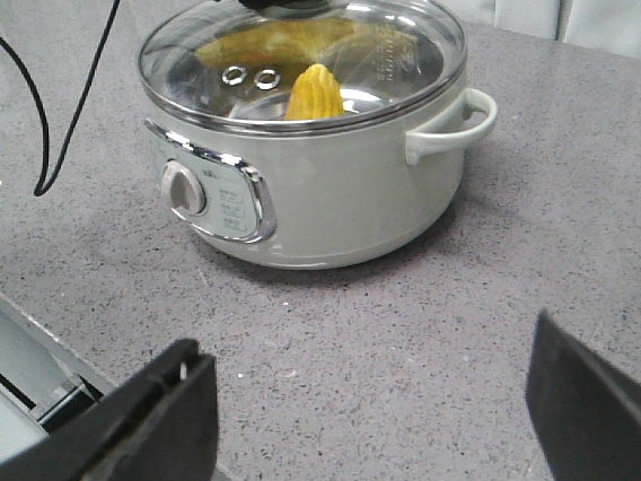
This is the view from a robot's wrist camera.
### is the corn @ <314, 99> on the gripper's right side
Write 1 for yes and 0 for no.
0

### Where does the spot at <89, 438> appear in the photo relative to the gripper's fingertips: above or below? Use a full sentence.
The spot at <89, 438> appears below the gripper's fingertips in the photo.

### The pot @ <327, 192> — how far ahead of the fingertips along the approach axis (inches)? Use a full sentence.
Counting only the direction the gripper points, the pot @ <327, 192> is ahead of the jaw tips by 9.4 in.

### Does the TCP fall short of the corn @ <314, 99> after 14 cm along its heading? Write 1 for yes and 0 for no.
1

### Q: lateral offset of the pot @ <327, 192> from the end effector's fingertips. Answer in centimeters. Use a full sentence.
The lateral move that lines the hand up with the pot @ <327, 192> is 2.4 cm left.

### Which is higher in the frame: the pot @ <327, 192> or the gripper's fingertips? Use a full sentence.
In the frame, the pot @ <327, 192> appears higher than the gripper's fingertips.

